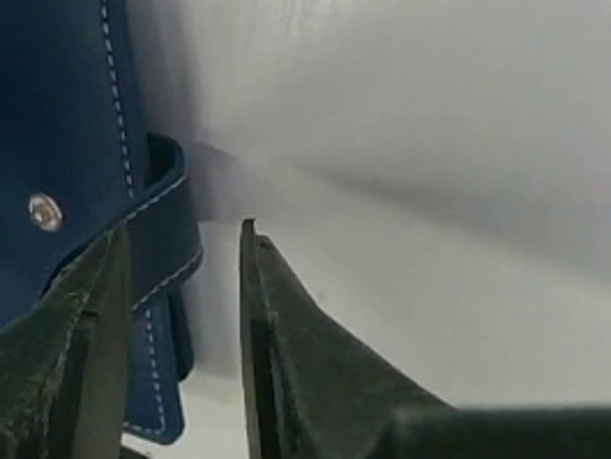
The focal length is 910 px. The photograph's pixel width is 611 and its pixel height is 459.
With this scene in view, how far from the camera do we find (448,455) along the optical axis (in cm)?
3.6

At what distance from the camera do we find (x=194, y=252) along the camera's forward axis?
17.9 centimetres

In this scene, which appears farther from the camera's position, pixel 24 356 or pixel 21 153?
pixel 21 153

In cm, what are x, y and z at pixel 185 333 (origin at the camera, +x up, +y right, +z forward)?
(-2.3, -2.7, 20.1)

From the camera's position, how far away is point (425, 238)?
0.167m

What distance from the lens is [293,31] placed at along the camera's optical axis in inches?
6.05

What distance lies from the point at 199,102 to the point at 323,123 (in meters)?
0.025

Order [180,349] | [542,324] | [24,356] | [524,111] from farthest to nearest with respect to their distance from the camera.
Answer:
1. [180,349]
2. [542,324]
3. [524,111]
4. [24,356]

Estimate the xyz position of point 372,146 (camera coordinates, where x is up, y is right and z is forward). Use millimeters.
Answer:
(15, 12, 160)

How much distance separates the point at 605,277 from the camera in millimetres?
158

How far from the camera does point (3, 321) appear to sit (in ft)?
0.669

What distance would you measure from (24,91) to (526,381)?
0.108 m

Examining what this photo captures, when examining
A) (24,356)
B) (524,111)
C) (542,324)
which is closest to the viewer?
(24,356)

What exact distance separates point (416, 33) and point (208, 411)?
10.9cm

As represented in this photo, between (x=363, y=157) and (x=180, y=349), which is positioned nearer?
(x=363, y=157)

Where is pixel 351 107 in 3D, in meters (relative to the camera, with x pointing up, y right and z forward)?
(0.021, 0.008, 0.158)

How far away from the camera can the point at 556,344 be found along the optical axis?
0.554 ft

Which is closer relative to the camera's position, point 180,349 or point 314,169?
point 314,169

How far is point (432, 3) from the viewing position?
14.2 cm

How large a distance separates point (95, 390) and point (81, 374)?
0.039 ft

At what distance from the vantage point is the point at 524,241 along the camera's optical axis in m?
0.160

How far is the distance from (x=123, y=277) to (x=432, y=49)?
6.1 cm

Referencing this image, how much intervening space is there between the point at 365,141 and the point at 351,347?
6.8cm
